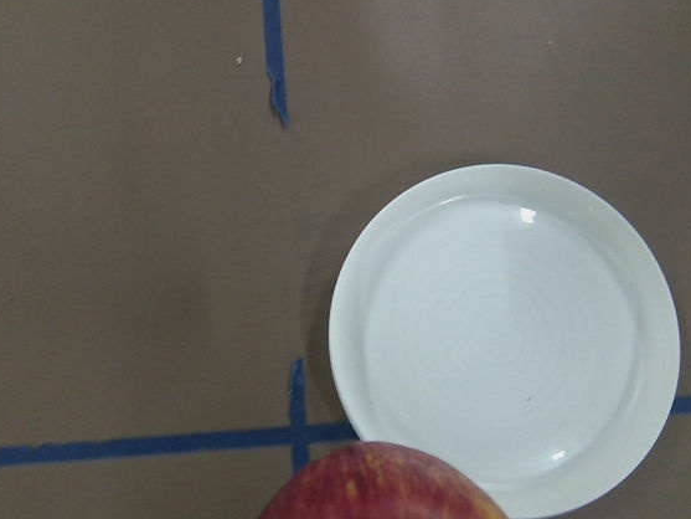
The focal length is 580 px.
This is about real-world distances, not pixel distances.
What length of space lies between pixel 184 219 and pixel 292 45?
0.12 metres

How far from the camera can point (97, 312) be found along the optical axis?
306mm

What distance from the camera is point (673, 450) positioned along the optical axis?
12.41 inches

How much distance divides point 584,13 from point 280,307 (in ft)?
0.83

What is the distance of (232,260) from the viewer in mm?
314

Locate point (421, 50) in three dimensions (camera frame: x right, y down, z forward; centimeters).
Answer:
(4.4, -12.2, 33.9)

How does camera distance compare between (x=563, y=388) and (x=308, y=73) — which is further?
(x=308, y=73)

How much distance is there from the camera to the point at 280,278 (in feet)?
1.03

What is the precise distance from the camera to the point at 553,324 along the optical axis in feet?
1.04

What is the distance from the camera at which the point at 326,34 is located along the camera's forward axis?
0.34 m

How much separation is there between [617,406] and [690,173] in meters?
0.14

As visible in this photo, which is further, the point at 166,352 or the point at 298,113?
the point at 298,113

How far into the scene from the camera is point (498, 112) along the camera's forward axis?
337mm

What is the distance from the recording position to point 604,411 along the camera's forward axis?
310mm

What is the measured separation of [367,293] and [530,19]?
0.19 metres

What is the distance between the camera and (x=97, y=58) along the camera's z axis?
0.32 metres

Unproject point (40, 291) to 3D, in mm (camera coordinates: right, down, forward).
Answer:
(-163, 17, 305)

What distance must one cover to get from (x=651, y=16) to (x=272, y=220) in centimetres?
26.2

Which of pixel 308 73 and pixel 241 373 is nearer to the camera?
pixel 241 373

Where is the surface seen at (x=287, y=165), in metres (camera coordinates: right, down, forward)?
(-0.033, -0.052, 0.323)

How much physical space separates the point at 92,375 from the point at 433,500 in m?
0.21
